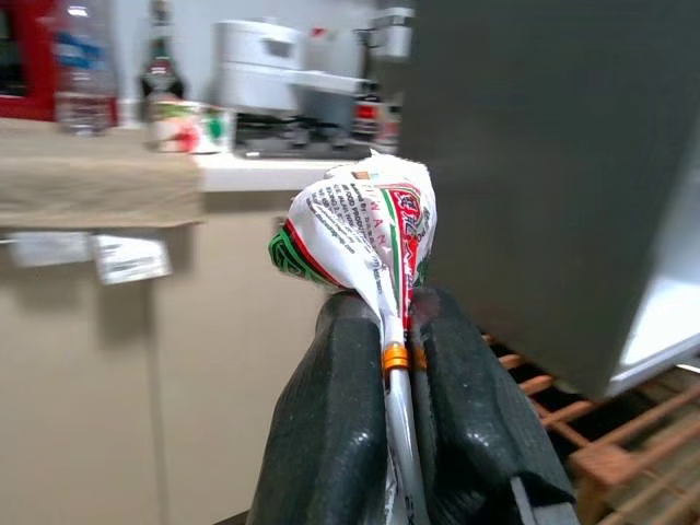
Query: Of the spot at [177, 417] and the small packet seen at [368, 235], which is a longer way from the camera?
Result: The spot at [177, 417].
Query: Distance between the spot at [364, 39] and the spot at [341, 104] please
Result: 7.9in.
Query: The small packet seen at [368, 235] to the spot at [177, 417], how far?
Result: 28.7in.
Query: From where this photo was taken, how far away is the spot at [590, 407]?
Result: 18.1in.
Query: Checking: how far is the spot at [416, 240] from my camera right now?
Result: 4.0in.
